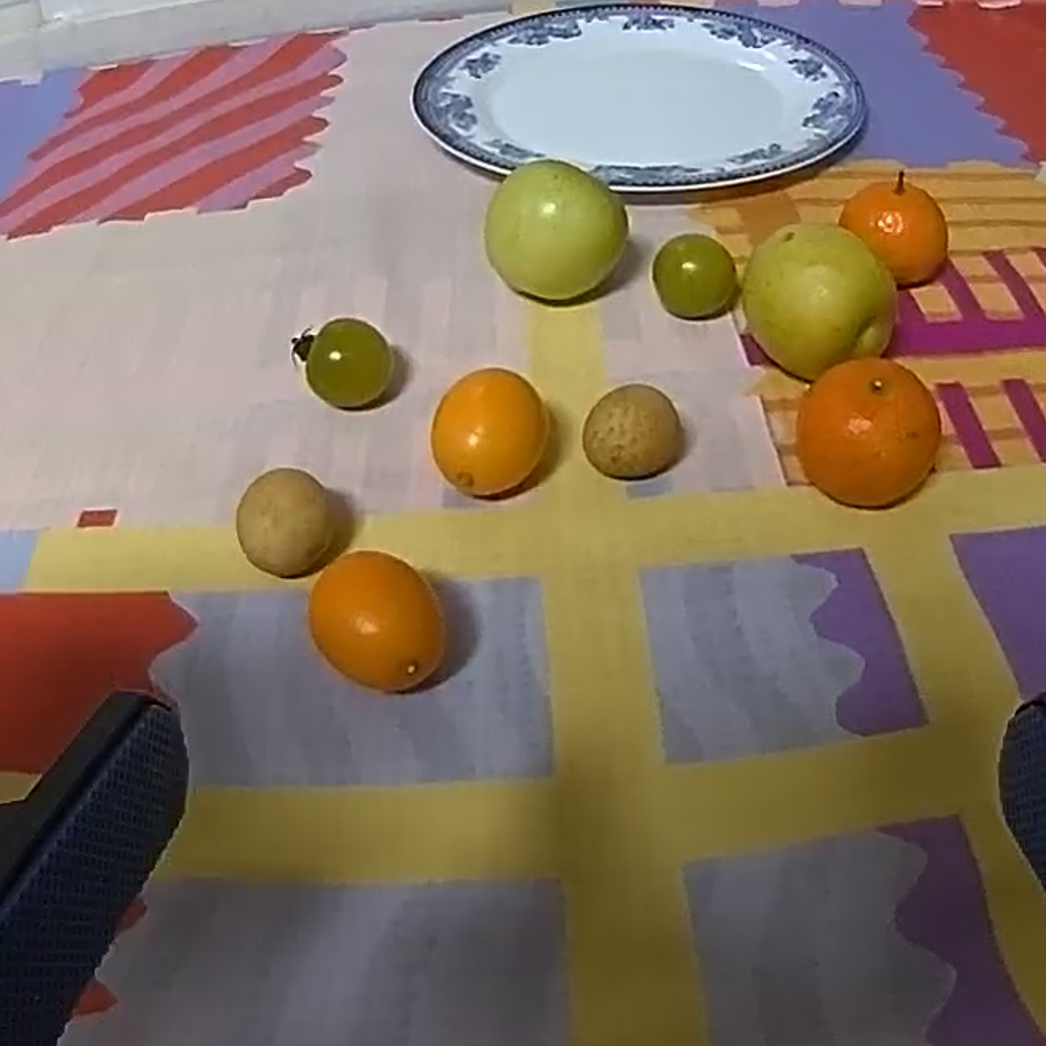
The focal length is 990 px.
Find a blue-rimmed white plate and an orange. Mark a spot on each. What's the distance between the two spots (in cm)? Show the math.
Blue-rimmed white plate: pixel (673, 100), depth ≈ 47.5 cm
Orange: pixel (868, 425), depth ≈ 25.9 cm
Gap in the image plane ≈ 16.1 cm
Depth gap = 47.5 - 25.9 = 21.6 cm
Straight-line distance = √(gap in the image plane² + depth gap²) = √(16.1² + 21.6²) = 26.9 cm
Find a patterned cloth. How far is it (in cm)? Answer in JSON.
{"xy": [663, 917], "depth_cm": 18.6}
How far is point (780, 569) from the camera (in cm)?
25.8
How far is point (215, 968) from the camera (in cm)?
17.6
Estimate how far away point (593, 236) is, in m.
0.330
